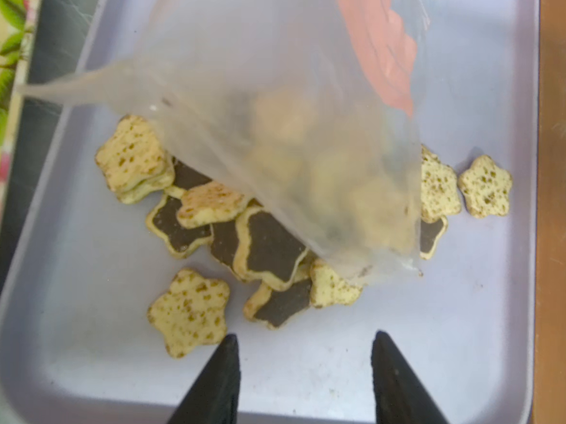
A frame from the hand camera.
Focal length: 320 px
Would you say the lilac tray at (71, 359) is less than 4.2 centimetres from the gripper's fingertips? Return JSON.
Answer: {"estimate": false}
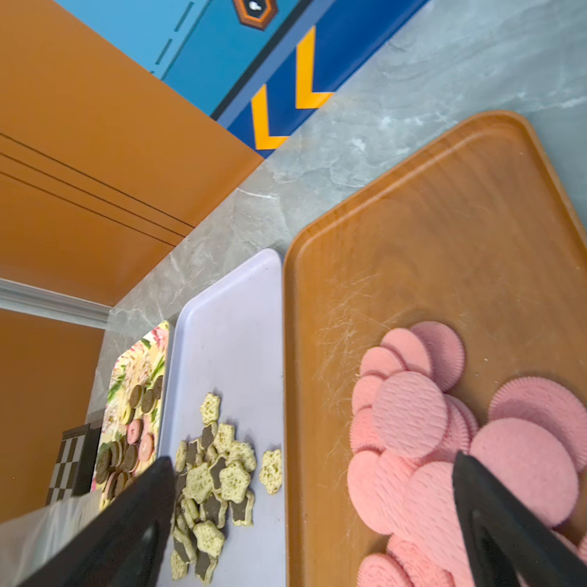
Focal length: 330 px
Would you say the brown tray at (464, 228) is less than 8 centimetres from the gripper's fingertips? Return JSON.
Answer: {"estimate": false}
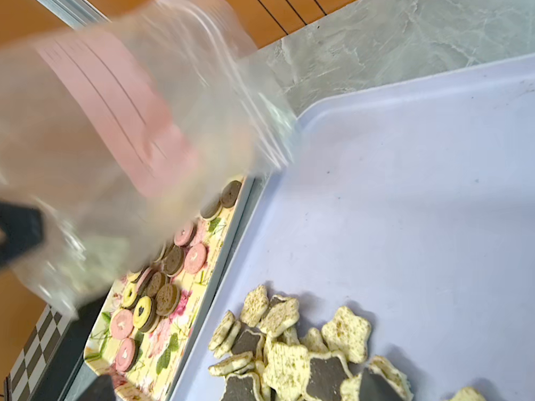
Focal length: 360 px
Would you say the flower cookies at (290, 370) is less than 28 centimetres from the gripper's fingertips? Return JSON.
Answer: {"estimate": true}
